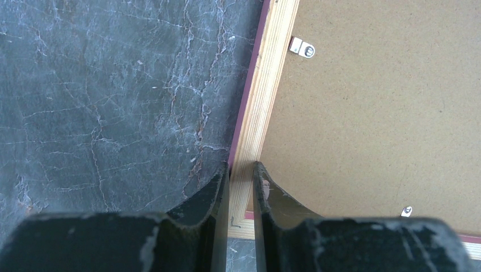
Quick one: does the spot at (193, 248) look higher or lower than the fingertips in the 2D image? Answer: lower
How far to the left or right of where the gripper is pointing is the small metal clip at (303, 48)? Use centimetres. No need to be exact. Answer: 4cm to the right
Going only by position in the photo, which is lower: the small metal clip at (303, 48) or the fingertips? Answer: the fingertips
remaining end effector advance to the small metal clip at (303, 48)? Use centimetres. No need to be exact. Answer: 5cm
